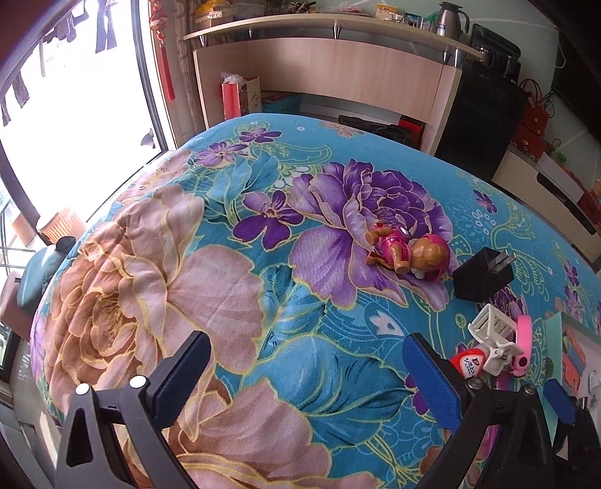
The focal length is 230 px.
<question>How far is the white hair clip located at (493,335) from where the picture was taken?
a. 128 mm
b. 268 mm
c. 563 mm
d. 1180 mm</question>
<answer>a.</answer>
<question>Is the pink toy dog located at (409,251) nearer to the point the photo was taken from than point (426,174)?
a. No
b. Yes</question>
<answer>b.</answer>
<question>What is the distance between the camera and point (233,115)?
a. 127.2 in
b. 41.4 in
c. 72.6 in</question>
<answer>b.</answer>
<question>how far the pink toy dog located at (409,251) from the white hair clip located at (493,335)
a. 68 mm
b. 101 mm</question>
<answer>b.</answer>
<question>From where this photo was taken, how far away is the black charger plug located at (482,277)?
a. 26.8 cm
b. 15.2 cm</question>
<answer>b.</answer>
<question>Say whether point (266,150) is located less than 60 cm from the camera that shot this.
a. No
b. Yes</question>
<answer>b.</answer>
